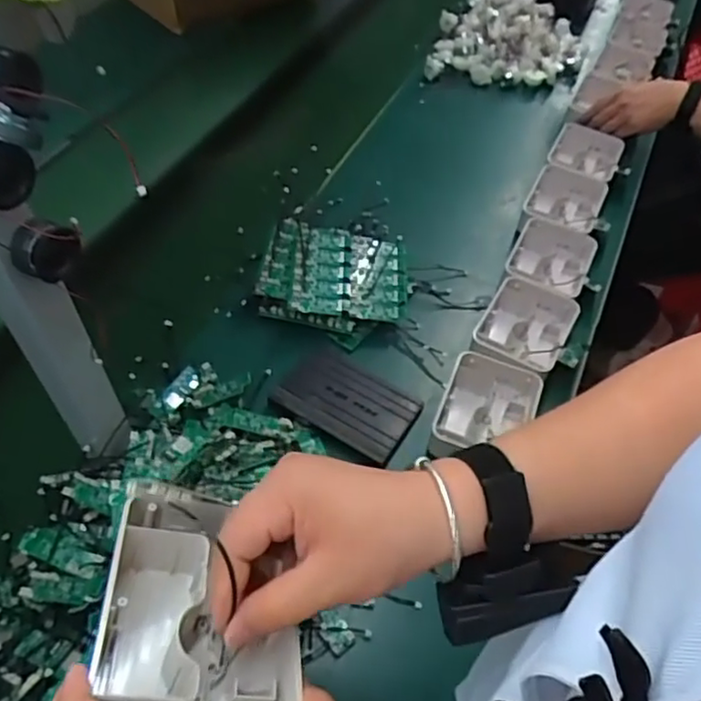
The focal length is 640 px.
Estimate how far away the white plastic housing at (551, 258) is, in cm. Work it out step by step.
Edges: (511, 250), (587, 279)
Physical size ≈ 11.0 cm
Size in the image = √((587 - 511)² + (279 - 250)²) = 81 px
Distance = focal length · physical size / size in the image = 640 · 11.0 / 81 = 86.9 cm
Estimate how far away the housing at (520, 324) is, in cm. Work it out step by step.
Edges: (488, 305), (565, 342)
Physical size ≈ 10.5 cm
Size in the image = √((565 - 488)² + (342 - 305)²) = 85 px
Distance = focal length · physical size / size in the image = 640 · 10.5 / 85 = 79.1 cm
